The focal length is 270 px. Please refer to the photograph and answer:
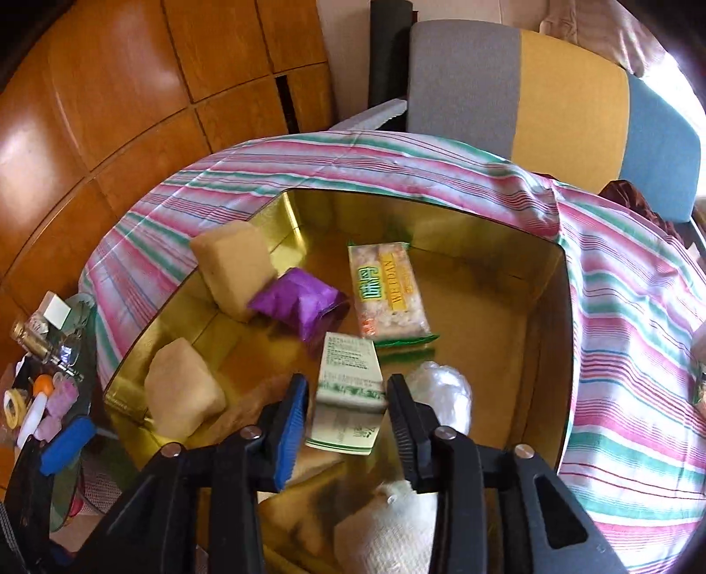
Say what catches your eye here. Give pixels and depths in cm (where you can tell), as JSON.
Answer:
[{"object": "clear plastic wad", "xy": [441, 393]}, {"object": "gold tray", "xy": [486, 234], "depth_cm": 19.7}, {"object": "purple packet", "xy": [300, 305], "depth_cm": 19.2}, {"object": "small white-and-green box", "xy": [351, 380], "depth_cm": 10.8}, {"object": "snack packet", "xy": [388, 292], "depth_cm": 19.8}, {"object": "glass side table", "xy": [84, 397]}]

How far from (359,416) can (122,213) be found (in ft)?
2.747

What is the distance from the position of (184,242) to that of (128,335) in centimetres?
15.8

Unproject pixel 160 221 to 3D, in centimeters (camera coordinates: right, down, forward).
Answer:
(-34.7, -16.1, 40.0)

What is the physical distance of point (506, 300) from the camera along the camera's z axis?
0.653 ft

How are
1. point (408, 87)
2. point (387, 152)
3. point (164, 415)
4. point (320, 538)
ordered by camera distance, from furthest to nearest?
point (408, 87) → point (387, 152) → point (164, 415) → point (320, 538)

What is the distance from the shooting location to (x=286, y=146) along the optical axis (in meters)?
0.473

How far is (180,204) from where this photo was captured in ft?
1.397

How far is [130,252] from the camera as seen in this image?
0.360 metres

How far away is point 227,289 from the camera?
0.194 metres

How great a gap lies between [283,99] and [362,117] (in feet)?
1.662

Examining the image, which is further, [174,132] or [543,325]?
[174,132]

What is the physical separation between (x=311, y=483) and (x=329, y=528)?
32mm

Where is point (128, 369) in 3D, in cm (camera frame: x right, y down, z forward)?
(-17.3, 4.9, 15.9)

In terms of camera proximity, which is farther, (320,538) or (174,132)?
(174,132)

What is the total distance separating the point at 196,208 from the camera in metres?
0.395

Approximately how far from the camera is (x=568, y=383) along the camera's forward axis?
0.104m

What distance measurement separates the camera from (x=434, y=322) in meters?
0.199
